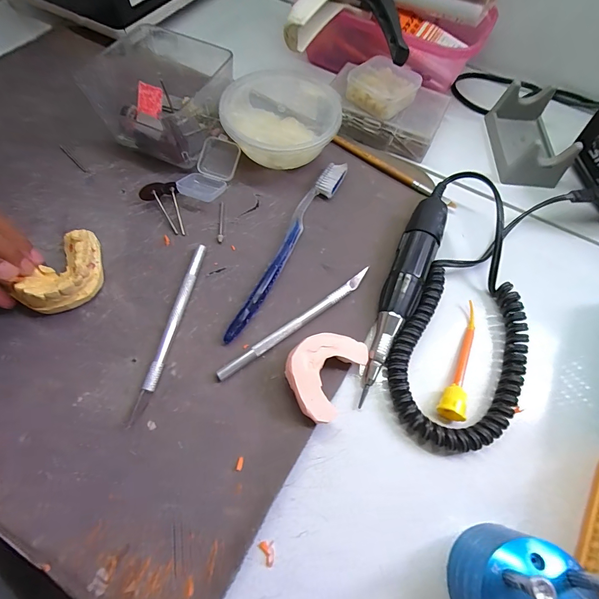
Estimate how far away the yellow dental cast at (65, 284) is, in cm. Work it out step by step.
Opposite edges: (18, 302), (95, 234)
Actual size across the view ~ 7.5 cm
Size in pixels = sqrt((95 - 18)**2 + (302 - 234)**2) = 103 px
Focal length ~ 330 px
Depth = focal length * actual size / size in pixels = 330 * 7.5 / 103 = 24.0 cm
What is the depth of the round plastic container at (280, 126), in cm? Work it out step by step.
Opposite edges: (219, 119), (342, 119)
Actual size across the view ~ 11.3 cm
Size in pixels = 342 - 219 = 123 px
Depth = focal length * actual size / size in pixels = 330 * 11.3 / 123 = 30.3 cm
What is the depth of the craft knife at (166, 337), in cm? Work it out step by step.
Opposite edges: (204, 246), (132, 425)
Actual size across the view ~ 13.9 cm
Size in pixels = sqrt((204 - 132)**2 + (425 - 246)**2) = 193 px
Depth = focal length * actual size / size in pixels = 330 * 13.9 / 193 = 23.8 cm
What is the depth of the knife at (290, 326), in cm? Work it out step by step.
Opposite edges: (217, 378), (365, 275)
Actual size across the view ~ 13.2 cm
Size in pixels = sqrt((365 - 217)**2 + (378 - 275)**2) = 180 px
Depth = focal length * actual size / size in pixels = 330 * 13.2 / 180 = 24.2 cm
